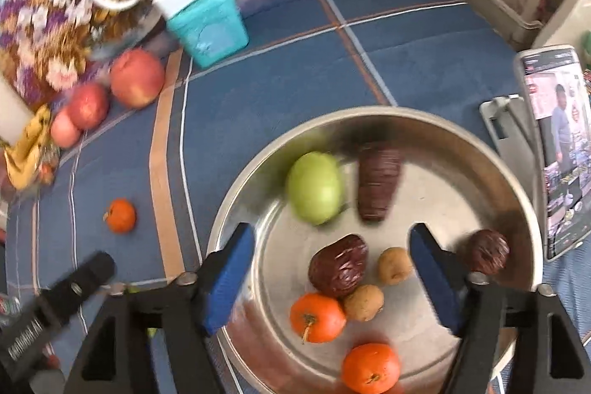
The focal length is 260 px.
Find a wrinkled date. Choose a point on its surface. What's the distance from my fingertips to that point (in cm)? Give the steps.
Where the fingertips would meet: pixel (332, 231), depth ≈ 12.9 cm
Wrinkled date: pixel (378, 160), depth ≈ 17.8 cm
Forward = object depth - fingertip depth = 17.8 - 12.9 = 4.9 cm
Right of the fingertips ≈ 3.3 cm
Down from the fingertips ≈ -3.6 cm
Distance = √(forward² + right² + down²) = √(4.9² + 3.3² + (-3.6)²) = 6.9 cm
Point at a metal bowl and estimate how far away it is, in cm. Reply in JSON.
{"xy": [456, 186], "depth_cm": 18.5}
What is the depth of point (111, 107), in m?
0.293
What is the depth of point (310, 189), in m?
0.172
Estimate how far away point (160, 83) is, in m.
0.273
